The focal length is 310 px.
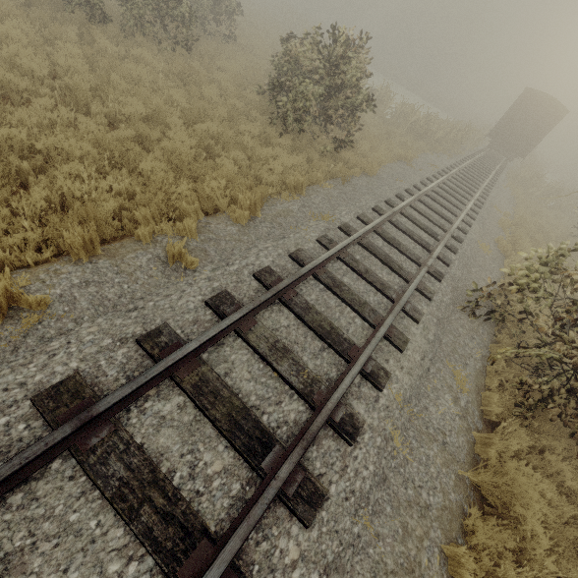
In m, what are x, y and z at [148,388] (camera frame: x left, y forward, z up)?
(1.37, 3.05, -0.97)

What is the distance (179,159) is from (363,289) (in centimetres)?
486

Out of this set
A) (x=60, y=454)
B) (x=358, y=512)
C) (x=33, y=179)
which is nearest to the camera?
(x=60, y=454)

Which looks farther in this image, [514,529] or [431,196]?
[431,196]

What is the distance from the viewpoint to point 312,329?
15.0ft

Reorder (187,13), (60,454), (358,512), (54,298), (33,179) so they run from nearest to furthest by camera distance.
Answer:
(60,454), (358,512), (54,298), (33,179), (187,13)

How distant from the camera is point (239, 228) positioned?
5.79m

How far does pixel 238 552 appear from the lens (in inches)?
101

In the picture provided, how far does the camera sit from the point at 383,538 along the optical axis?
325 centimetres

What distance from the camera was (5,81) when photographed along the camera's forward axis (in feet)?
19.9

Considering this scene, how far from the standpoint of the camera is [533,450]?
5.67m

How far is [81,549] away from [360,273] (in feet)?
17.2

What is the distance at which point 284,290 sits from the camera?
481cm

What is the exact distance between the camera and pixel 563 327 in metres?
5.75

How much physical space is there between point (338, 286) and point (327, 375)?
5.92ft

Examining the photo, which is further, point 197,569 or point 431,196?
point 431,196

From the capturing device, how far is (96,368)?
305 centimetres

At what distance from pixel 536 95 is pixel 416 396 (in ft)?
94.8

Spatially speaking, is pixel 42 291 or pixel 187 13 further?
pixel 187 13

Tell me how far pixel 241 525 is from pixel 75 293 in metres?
3.02

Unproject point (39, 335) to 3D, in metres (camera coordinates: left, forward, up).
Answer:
(2.55, 3.18, -0.48)
